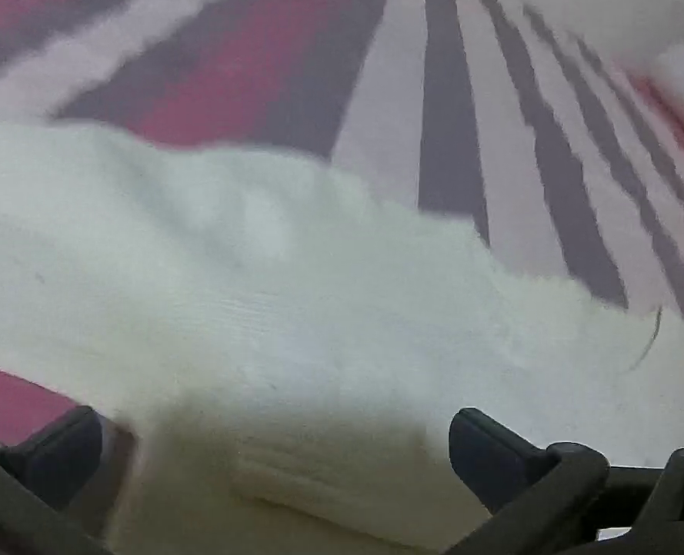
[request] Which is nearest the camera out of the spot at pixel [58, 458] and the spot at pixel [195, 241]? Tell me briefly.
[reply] The spot at pixel [58, 458] is nearer.
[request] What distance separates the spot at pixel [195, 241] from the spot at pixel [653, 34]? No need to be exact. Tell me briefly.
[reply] I'd say 115 cm.
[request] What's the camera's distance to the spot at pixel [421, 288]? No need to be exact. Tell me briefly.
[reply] The spot at pixel [421, 288] sits about 27 cm away.
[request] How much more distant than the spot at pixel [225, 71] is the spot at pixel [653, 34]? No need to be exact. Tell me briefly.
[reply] Depth difference is 62 cm.
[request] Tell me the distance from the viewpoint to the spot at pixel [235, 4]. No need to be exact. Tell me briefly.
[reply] 48 cm or so.
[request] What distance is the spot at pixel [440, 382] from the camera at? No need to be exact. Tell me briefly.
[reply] Roughly 23 cm.
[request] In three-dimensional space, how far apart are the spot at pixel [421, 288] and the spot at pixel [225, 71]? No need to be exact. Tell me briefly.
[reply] My estimate is 22 cm.
